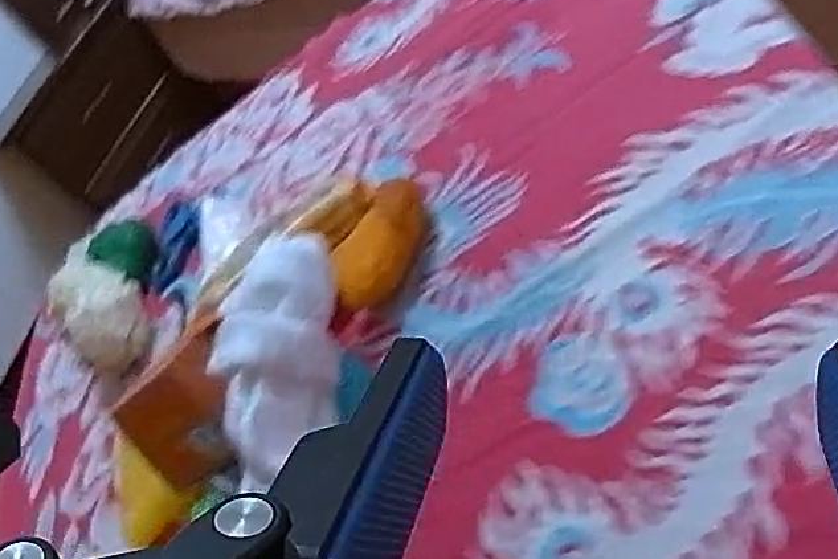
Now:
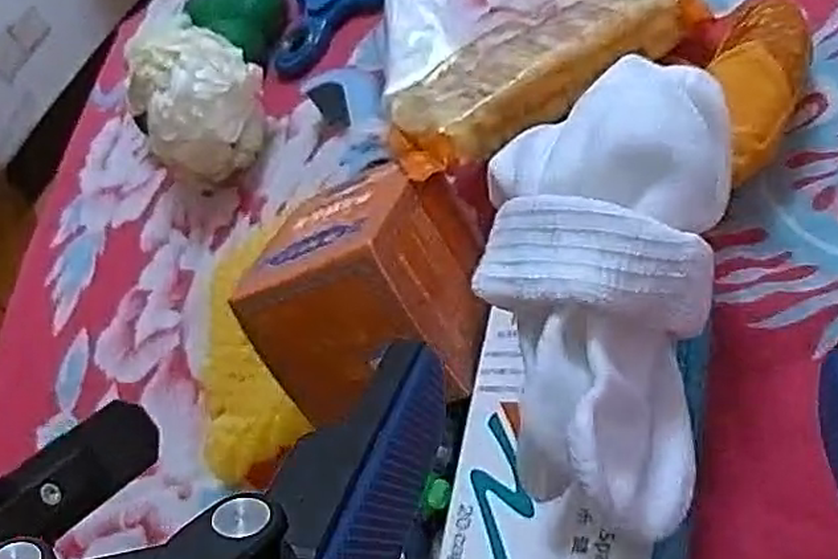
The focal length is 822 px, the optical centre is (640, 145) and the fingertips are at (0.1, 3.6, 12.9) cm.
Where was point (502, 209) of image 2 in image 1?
[218, 331]
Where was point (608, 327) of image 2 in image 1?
[263, 381]
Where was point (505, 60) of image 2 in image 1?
[250, 251]
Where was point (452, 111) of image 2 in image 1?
[221, 287]
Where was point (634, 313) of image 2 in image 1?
[273, 369]
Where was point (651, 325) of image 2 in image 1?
[288, 376]
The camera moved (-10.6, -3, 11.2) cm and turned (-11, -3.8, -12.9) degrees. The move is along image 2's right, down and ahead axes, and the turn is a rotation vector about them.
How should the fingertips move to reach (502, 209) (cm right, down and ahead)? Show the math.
In image 1: (218, 331)
Lens distortion: too large to triangulate
Estimated depth ≈ 14.9 cm
Right of the camera = (x - centre x) × depth / focal length = (502 - 640) × 14.9 / 822 = -2.5 cm
Down from the camera = (y - centre y) × depth / focal length = (209 - 145) × 14.9 / 822 = 1.2 cm
Offset = (right, down, depth) - fingertips = (-2.5, 1.2, 14.9) - (0.1, 3.6, 12.9) = (-2.6, -2.4, 2.0) cm
Between the fingers? no
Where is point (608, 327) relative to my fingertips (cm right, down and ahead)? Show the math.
In image 1: (263, 381)
Lens distortion: too large to triangulate
Estimated depth ≈ 13.4 cm
Right of the camera = (x - centre x) × depth / focal length = (608 - 640) × 13.4 / 822 = -0.5 cm
Down from the camera = (y - centre y) × depth / focal length = (327 - 145) × 13.4 / 822 = 3.0 cm
Offset = (right, down, depth) - fingertips = (-0.5, 3.0, 13.4) - (0.1, 3.6, 12.9) = (-0.6, -0.6, 0.5) cm
Between the fingers? maybe
